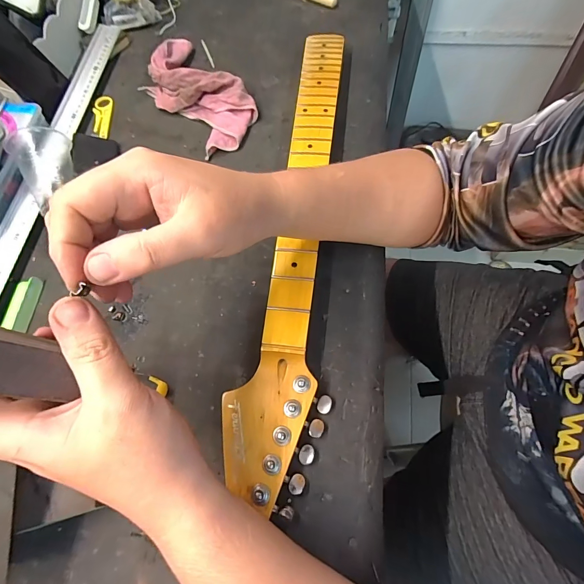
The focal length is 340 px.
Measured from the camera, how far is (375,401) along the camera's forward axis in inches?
12.96

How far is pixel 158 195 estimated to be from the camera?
0.199m

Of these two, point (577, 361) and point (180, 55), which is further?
point (180, 55)

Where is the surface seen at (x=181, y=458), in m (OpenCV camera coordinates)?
(-0.066, 0.100, 0.203)

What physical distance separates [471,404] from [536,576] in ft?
0.659

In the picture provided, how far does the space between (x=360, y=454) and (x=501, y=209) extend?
0.859 feet

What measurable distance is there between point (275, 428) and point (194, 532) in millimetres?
115

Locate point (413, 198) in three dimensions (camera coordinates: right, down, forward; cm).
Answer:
(11.9, -9.1, 33.0)

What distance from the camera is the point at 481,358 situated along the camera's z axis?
0.525 meters

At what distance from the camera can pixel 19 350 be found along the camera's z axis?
0.555 ft

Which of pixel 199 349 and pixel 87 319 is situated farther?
pixel 199 349

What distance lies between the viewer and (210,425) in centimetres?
32.8

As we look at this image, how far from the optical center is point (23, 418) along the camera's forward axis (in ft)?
0.599

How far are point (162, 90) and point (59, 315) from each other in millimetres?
426

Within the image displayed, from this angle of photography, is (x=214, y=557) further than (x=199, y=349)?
No

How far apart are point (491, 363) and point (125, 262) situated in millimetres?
463

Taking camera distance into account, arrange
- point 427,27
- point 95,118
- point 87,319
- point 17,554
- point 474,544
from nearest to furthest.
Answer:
point 87,319 < point 17,554 < point 474,544 < point 95,118 < point 427,27

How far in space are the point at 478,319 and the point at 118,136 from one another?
0.604 m

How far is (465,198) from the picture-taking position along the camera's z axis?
33.9 cm

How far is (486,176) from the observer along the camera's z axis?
0.315m

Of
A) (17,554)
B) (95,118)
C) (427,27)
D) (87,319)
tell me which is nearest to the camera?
(87,319)

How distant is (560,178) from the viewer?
26.1 centimetres

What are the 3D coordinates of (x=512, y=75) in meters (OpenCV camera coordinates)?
(0.609, -0.597, 0.934)
